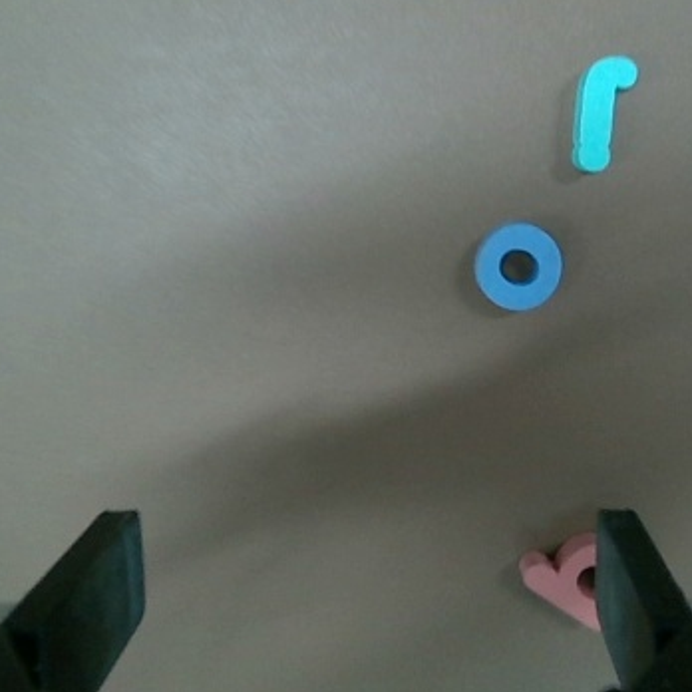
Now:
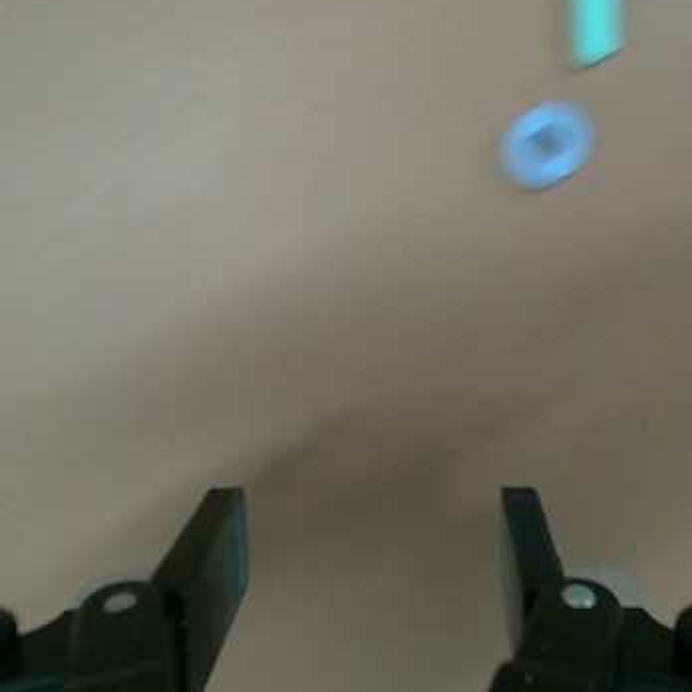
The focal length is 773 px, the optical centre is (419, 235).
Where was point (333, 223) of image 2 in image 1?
[270, 333]
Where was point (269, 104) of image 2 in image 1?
[209, 199]
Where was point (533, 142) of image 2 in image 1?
[508, 262]
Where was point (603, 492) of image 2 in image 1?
[543, 638]
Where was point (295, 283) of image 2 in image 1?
[224, 394]
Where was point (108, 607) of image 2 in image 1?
on the gripper
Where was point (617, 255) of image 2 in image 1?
[590, 389]
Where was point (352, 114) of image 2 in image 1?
[302, 215]
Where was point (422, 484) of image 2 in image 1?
[345, 611]
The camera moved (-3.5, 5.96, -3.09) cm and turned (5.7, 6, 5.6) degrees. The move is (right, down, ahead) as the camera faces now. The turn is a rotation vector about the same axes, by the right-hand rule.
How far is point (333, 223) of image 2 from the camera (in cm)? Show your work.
In image 1: (270, 333)
Lens distortion: small
With the camera's turn undone = (270, 333) rotated by (-5.7, -6, -5.6) degrees = (195, 435)
Shift in y = 435 − 223 = 212 px
Pixels from centre = 435 − 235 = 200 px
Depth = (focal length × move down − pixels from centre × move ahead) ÷ shift = (773 × 5.96 − 200 × (-3.09)) ÷ 212 = (4607.08 − (-618)) ÷ 212 = 5225.08 ÷ 212 = 24.6 cm
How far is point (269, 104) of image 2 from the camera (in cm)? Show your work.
In image 1: (209, 199)
Lens distortion: small
With the camera's turn undone = (209, 199) rotated by (-5.7, -6, -5.6) degrees = (120, 302)
Shift in y = 302 − 104 = 198 px
Pixels from centre = 302 − 235 = 67 px
Depth = (focal length × move down − pixels from centre × move ahead) ÷ shift = (773 × 5.96 − 67 × (-3.09)) ÷ 198 = (4607.08 − (-207.03)) ÷ 198 = 4814.11 ÷ 198 = 24.3 cm
